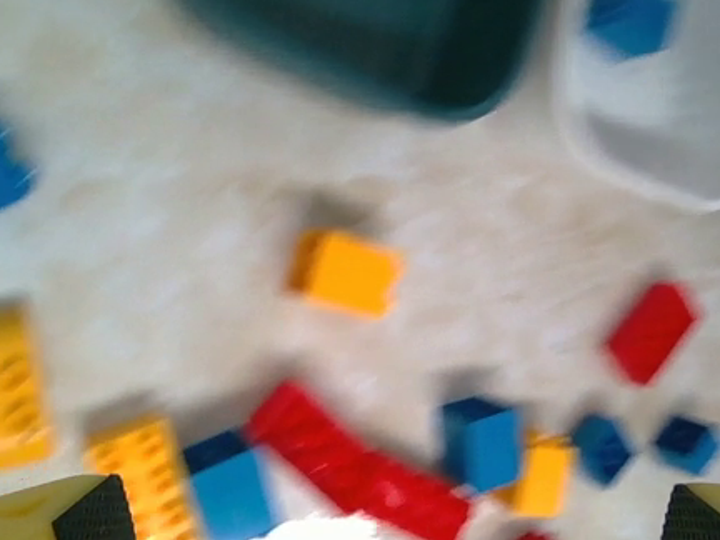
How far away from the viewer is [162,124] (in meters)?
0.28

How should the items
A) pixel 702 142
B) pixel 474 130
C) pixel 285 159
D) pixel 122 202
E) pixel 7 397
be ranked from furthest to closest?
pixel 702 142 > pixel 474 130 > pixel 285 159 > pixel 122 202 > pixel 7 397

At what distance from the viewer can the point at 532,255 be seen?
0.38m

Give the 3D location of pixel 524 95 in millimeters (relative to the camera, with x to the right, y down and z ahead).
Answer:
(92, -97, 361)

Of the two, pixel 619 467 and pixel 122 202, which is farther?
pixel 619 467

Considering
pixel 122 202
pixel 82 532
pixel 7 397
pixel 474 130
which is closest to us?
pixel 82 532

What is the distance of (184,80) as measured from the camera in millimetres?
285

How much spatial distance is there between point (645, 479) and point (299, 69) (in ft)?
1.16

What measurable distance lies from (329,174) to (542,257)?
0.14 metres

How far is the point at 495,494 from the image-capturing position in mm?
363

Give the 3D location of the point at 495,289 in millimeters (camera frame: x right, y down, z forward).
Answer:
(76, 11, 365)

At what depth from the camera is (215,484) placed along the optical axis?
0.891 feet

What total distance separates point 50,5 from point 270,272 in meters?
0.14

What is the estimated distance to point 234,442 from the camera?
28.9 centimetres

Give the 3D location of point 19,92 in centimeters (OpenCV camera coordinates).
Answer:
(-13.2, -6.9, 25.9)

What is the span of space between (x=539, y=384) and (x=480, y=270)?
3.21 inches

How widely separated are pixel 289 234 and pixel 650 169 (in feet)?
0.77

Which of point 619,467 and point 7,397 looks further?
point 619,467

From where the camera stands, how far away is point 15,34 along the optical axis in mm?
257

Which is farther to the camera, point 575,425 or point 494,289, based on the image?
point 575,425

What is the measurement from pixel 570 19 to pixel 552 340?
0.606 ft

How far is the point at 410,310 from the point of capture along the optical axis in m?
0.34

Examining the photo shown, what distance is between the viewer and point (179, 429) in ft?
0.97
